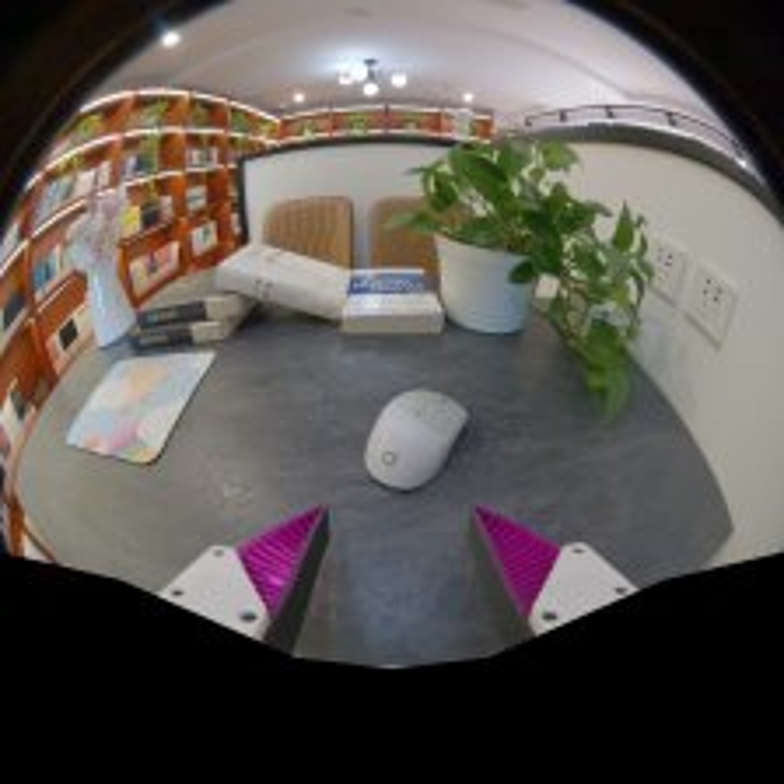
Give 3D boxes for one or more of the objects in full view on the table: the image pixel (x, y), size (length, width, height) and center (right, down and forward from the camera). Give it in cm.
- white computer mouse: [414, 435]; [9.1, 6.0, 3.8]; [2.0, 3.9, 25.1] cm

